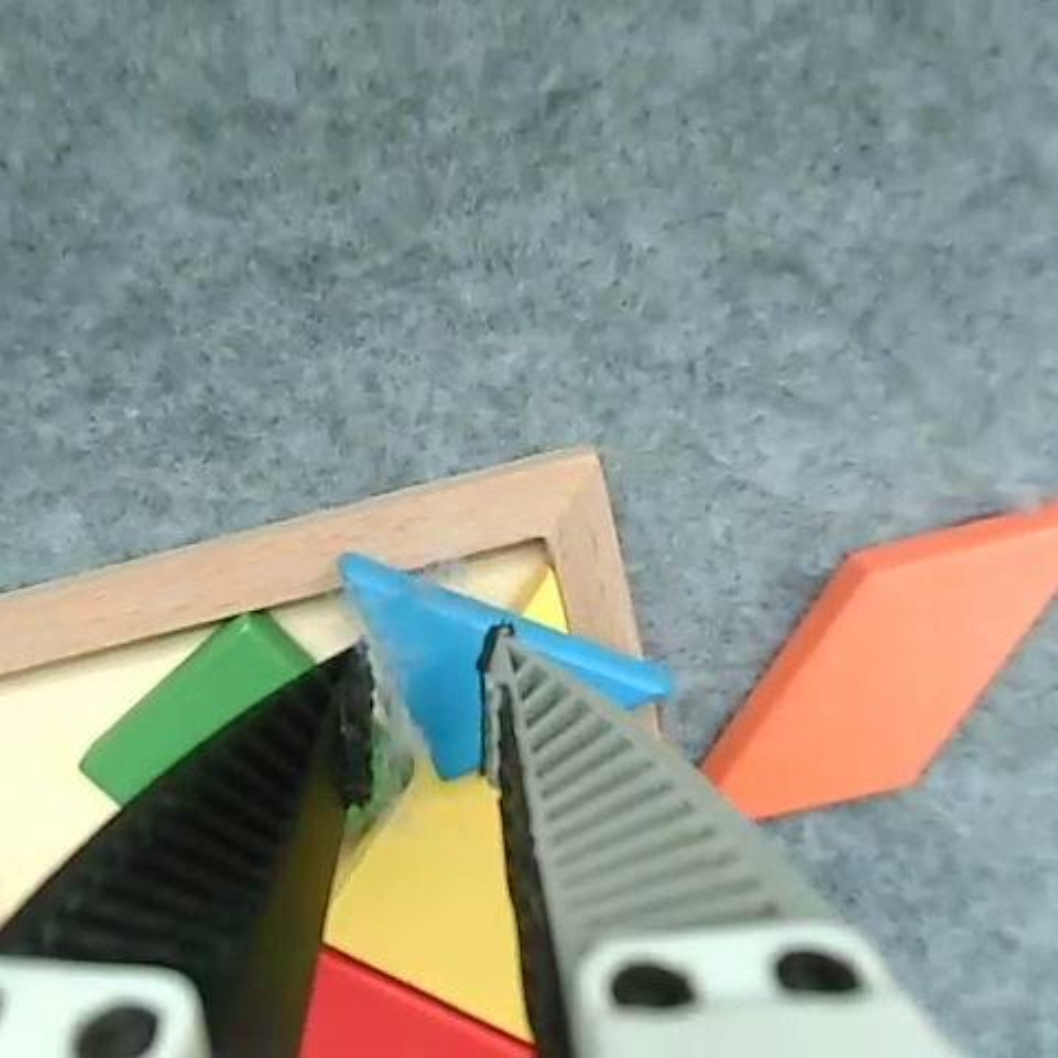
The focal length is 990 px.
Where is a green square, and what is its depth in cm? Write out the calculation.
Position in the image: (250, 660)
Edges: (88, 776), (286, 632)
Size in the image = sqrt((286 - 88)^2 + (776 - 632)^2) = 245 px
Real size: about 3.6 cm
Distance = focal length * real size / size in the image = 990 * 3.6 / 245 = 14.5 cm
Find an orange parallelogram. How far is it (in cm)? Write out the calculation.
Position in the image: (915, 622)
Edges: (769, 816), (996, 516)
Size in the image = sqrt((996 - 769)^2 + (816 - 516)^2) = 376 px
Real size: about 5.5 cm
Distance = focal length * real size / size in the image = 990 * 5.5 / 376 = 14.5 cm
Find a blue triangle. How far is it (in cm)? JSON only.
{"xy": [426, 627], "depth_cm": 13.3}
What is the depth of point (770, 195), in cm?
13.7
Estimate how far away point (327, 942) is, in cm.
15.4
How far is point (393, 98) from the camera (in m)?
0.13
